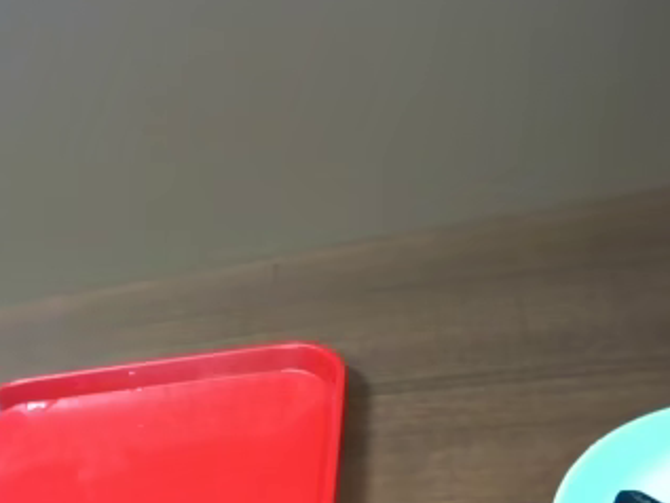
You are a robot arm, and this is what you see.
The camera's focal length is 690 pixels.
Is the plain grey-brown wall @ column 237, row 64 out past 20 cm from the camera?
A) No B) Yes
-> B
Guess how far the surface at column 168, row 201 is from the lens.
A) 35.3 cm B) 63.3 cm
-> B
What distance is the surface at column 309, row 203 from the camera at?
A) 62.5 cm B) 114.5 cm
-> A
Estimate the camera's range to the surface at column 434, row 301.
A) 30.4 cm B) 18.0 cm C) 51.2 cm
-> C
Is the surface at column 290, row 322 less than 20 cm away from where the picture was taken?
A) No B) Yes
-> A
